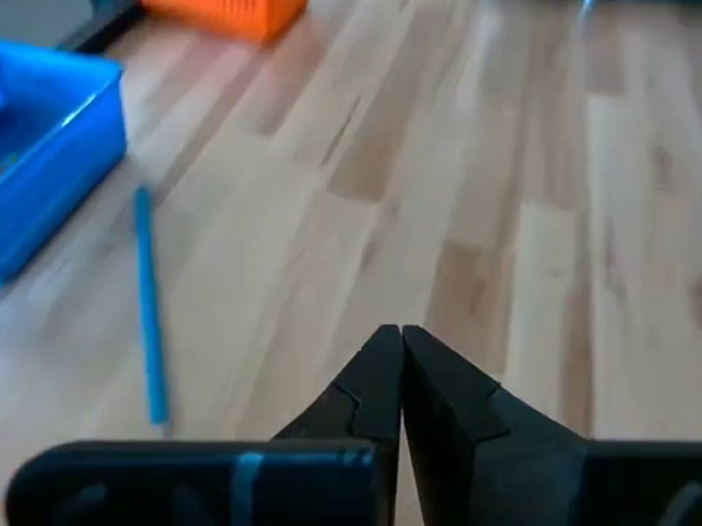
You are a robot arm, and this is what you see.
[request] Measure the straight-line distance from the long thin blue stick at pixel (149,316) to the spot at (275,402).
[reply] 8.5 cm.
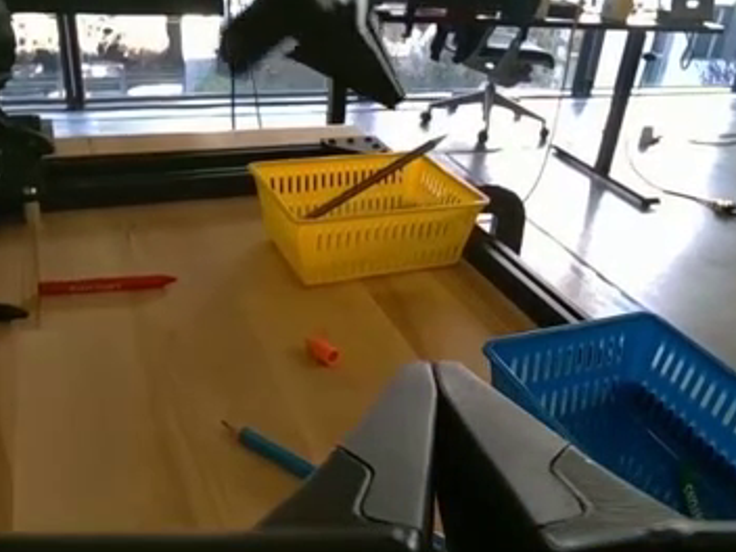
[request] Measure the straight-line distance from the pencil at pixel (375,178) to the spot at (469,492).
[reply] 47.7 cm.
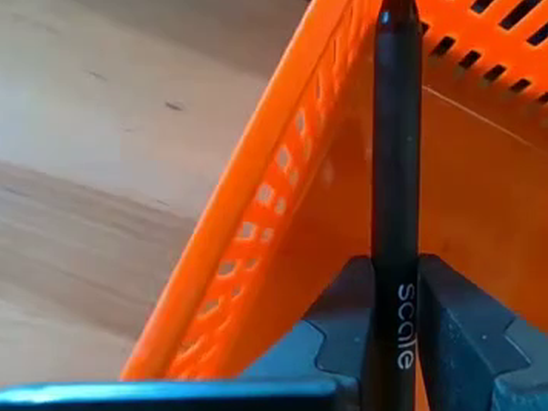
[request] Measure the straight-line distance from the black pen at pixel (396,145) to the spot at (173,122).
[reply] 6.3 cm.
